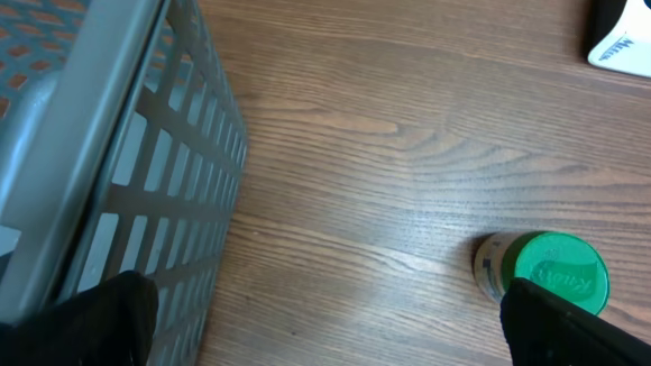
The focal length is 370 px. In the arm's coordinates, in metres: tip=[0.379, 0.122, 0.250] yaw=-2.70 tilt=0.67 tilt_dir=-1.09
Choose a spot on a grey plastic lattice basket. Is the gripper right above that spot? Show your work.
Grey plastic lattice basket: at (104, 142)
Spot straight below the gripper: (331, 258)
Offset right in the image ≈ -0.050 m
Offset up in the image ≈ 0.035 m
Image right, in the arm's axes = (cos(yaw), sin(yaw)) = (cos(-2.70), sin(-2.70)) = (-0.904, -0.427)
Image up, in the arm's axes = (-sin(yaw), cos(yaw)) = (0.427, -0.904)
Move = offset right × image right + offset up × image up = -0.050 × (-0.904, -0.427) + 0.035 × (0.427, -0.904) = (0.060, -0.010) m
New position = tip + move = (0.379, 0.122) + (0.060, -0.010) = (0.439, 0.112) m
Distance to move = √(0.060² + (-0.010)²) = 0.061 m
Lined up (within 0.02 m)? 0.061 ≥ 0.02, so no
